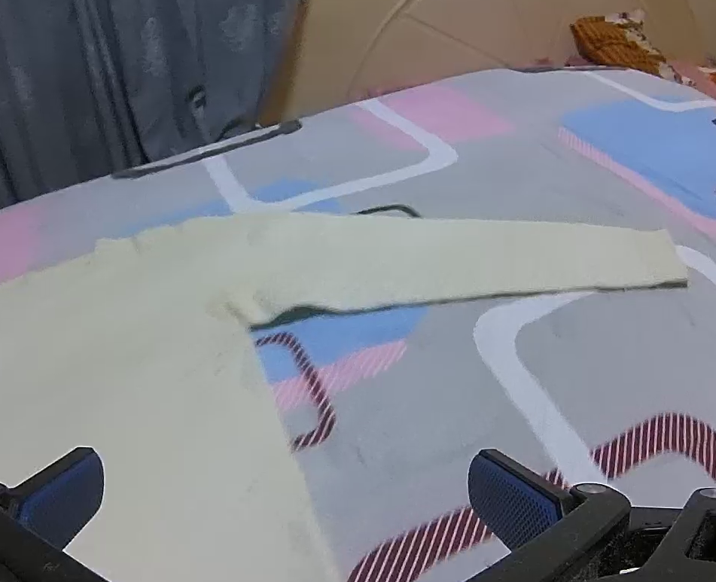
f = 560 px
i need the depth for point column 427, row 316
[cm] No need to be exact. 40 cm.
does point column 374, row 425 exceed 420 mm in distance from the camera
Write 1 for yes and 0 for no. 0
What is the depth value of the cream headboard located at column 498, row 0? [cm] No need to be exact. 157 cm.
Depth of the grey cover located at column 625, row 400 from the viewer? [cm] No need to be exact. 33 cm.
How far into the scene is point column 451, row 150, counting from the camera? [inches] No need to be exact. 24 in.
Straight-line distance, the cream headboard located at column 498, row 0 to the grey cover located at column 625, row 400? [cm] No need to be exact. 161 cm.
